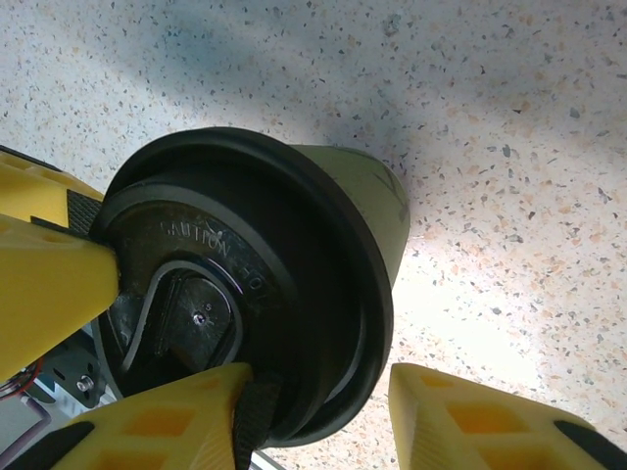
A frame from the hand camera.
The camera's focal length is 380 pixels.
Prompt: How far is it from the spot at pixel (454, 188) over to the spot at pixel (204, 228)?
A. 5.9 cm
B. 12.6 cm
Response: B. 12.6 cm

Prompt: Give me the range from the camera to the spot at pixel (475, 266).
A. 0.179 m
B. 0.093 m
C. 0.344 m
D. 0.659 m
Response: A. 0.179 m

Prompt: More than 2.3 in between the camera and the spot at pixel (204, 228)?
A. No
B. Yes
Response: B. Yes

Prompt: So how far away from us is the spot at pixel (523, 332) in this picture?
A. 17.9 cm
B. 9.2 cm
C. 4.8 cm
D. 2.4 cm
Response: A. 17.9 cm

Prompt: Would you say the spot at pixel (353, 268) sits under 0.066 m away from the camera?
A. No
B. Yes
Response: A. No

